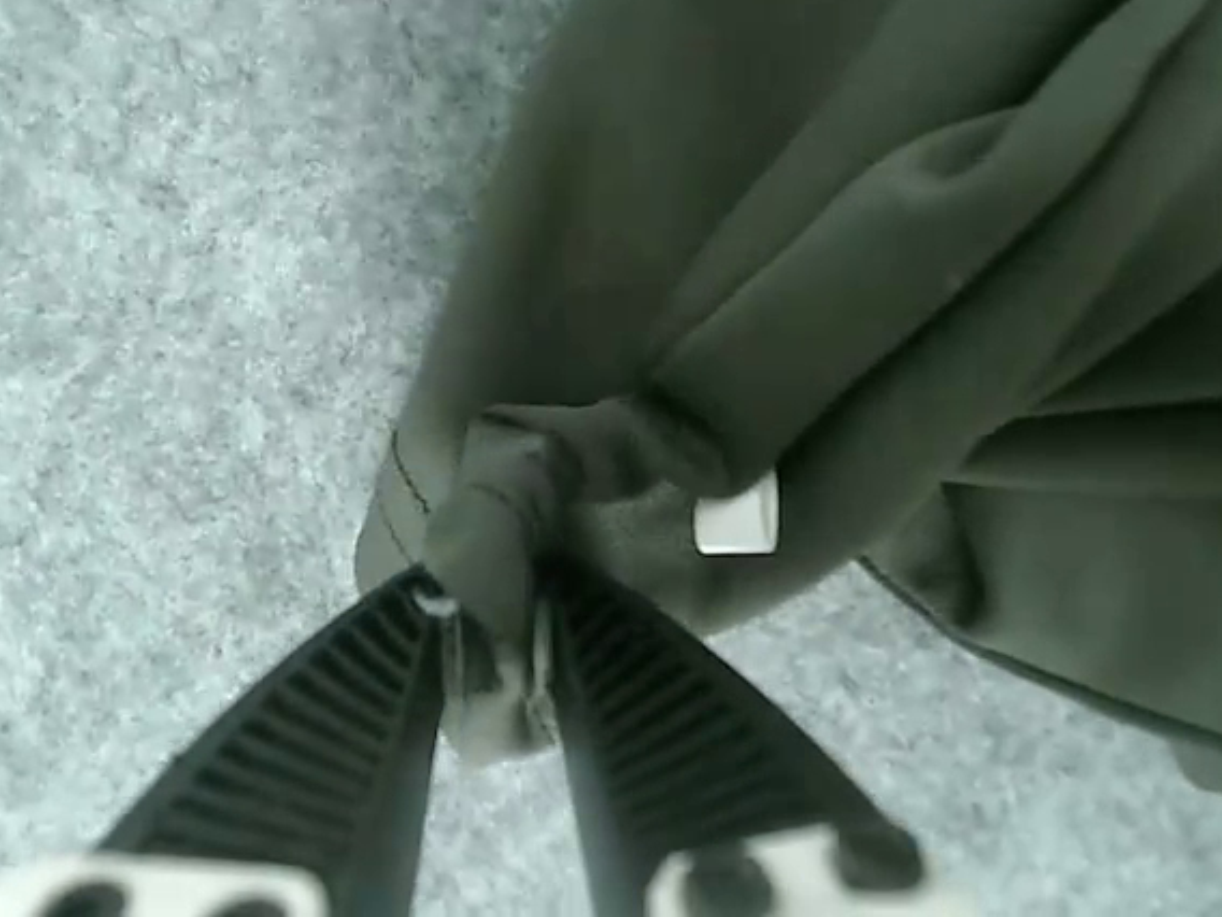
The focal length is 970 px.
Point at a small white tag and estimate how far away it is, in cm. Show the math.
Position in the image: (739, 519)
Endpoints: (691, 513), (779, 513)
Apparent size = 779 − 691 = 88 px
Real size ≈ 1.2 cm
Depth = focal length × real size ÷ apparent size = 970 × 1.2 ÷ 88 = 13.2 cm
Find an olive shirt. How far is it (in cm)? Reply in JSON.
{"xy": [822, 272], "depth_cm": 12.8}
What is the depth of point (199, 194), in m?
0.15
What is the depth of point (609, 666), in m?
0.10
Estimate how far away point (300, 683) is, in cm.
9.9
